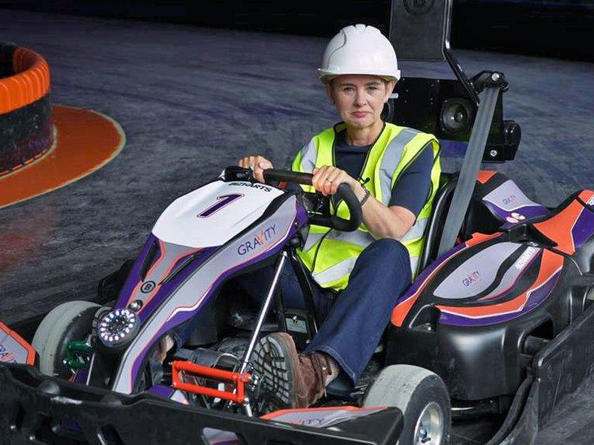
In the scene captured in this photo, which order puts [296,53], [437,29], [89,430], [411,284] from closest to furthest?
1. [89,430]
2. [411,284]
3. [437,29]
4. [296,53]

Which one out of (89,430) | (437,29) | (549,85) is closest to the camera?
(89,430)

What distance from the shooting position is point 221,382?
2.51 m

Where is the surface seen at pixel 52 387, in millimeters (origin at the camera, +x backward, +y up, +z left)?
(-2344, -357, 530)

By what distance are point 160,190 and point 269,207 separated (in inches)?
125

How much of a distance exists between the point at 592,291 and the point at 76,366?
160 cm

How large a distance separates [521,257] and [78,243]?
2384mm

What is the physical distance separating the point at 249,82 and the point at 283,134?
2.39m

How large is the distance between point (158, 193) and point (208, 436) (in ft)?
11.6

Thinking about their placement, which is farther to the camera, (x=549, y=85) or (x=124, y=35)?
(x=124, y=35)

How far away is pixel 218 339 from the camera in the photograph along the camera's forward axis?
3012mm

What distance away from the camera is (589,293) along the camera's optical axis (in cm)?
341

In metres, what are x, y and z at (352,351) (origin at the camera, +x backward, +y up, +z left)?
(-2.64, -0.31, -0.14)

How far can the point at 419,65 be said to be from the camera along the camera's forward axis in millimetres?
9671

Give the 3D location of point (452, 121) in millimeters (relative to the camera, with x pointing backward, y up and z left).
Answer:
(-3622, 335, -517)

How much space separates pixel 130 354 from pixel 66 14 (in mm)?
14200

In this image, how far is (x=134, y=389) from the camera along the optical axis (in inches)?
97.5

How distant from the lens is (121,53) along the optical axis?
11466 millimetres

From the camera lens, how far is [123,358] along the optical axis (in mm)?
2460

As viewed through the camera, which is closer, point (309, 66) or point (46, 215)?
point (46, 215)

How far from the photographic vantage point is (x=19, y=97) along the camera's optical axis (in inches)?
247

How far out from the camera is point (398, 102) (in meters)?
3.67

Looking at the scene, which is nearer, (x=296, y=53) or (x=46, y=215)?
(x=46, y=215)
